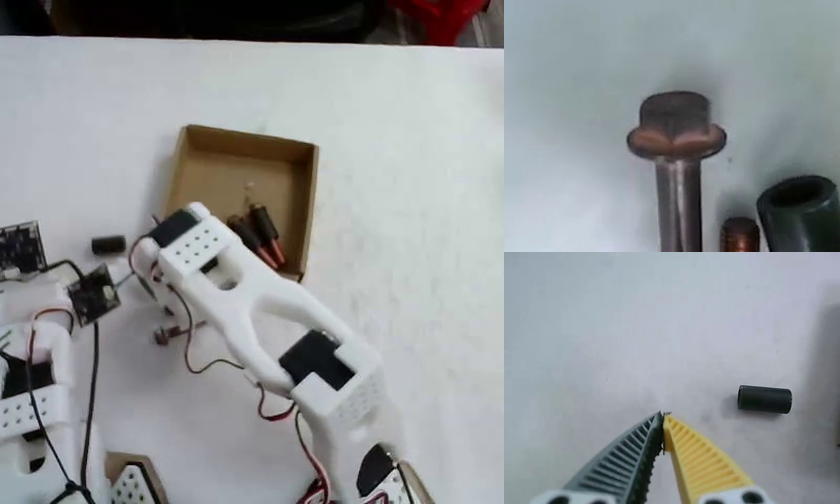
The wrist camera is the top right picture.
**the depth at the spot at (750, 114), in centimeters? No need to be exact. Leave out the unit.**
13

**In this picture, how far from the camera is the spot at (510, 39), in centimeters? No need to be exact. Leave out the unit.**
13

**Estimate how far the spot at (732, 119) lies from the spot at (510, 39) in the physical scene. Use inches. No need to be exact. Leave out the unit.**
2

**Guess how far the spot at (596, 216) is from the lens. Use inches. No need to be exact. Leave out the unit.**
6

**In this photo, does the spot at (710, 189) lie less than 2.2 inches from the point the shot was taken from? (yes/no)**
no

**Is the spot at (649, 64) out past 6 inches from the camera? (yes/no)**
no

